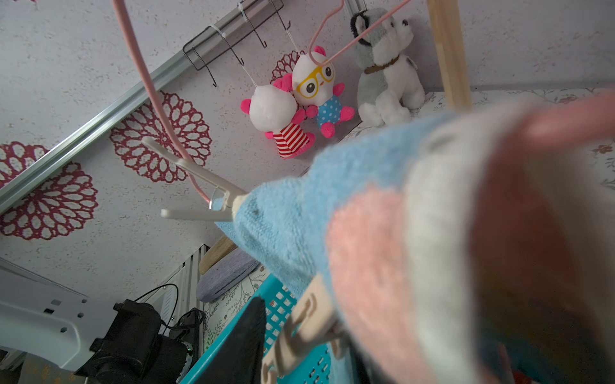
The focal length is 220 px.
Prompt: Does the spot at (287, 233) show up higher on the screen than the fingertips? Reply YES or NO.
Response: YES

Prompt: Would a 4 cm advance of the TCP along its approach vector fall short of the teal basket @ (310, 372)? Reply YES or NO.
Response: YES

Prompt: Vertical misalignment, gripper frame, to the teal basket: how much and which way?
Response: down: 21.8 cm

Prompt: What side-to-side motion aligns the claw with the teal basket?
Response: right: 0.6 cm

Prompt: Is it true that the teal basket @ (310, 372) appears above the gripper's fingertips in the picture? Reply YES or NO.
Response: NO

